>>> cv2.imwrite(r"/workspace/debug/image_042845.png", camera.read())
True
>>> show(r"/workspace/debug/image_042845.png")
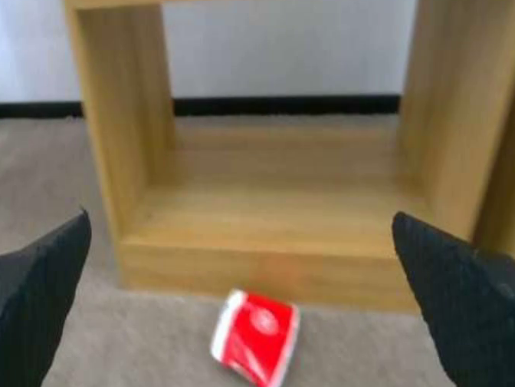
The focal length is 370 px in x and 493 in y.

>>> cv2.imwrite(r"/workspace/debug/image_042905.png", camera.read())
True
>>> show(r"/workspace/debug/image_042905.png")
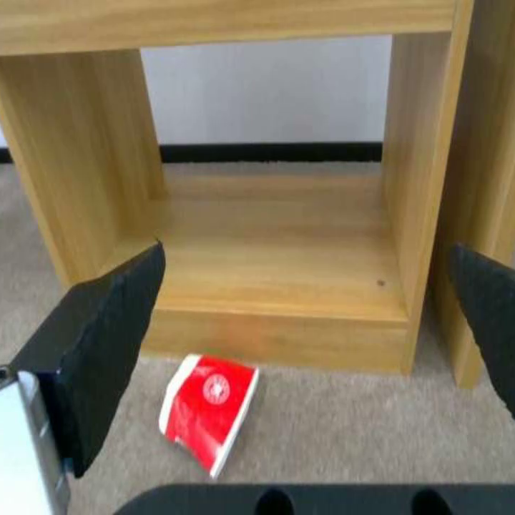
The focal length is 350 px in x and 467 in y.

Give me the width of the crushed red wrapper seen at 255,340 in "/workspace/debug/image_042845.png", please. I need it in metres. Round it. The width of the crushed red wrapper seen at 255,340 in "/workspace/debug/image_042845.png" is 0.13 metres.
